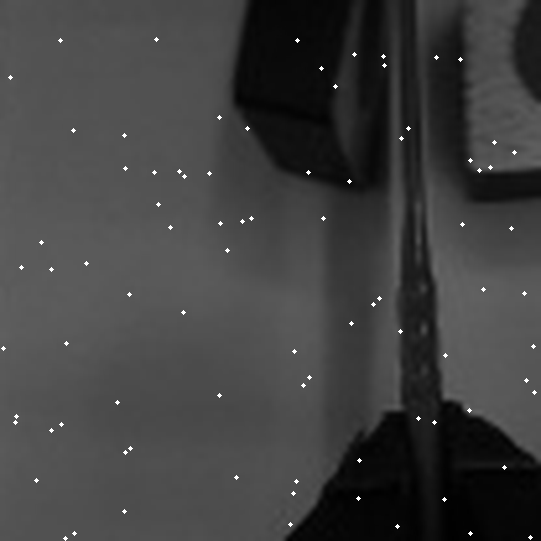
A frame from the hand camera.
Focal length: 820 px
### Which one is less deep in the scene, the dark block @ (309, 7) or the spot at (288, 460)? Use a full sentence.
Between the dark block @ (309, 7) and the spot at (288, 460), the one closer to the camera is the dark block @ (309, 7).

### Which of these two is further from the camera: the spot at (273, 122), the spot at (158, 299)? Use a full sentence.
Between the spot at (273, 122) and the spot at (158, 299), the greater distance from the camera belongs to the spot at (158, 299).

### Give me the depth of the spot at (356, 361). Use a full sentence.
From the viewpoint of this photo, the spot at (356, 361) is 15.1 cm away.

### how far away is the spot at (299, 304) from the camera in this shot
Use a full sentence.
The spot at (299, 304) appears at a camera distance of 15.5 cm.

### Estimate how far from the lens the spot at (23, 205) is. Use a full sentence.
The camera sees the spot at (23, 205) at a depth of 17.2 cm.

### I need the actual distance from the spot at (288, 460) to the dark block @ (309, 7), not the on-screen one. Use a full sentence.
Going straight from the spot at (288, 460) to the dark block @ (309, 7) covers 6.2 cm.

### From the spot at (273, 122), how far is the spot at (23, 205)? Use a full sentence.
The real-world distance between the spot at (273, 122) and the spot at (23, 205) is approximately 6.4 cm.

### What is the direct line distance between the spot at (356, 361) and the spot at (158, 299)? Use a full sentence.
The actual distance between the spot at (356, 361) and the spot at (158, 299) is close to 4.0 cm.

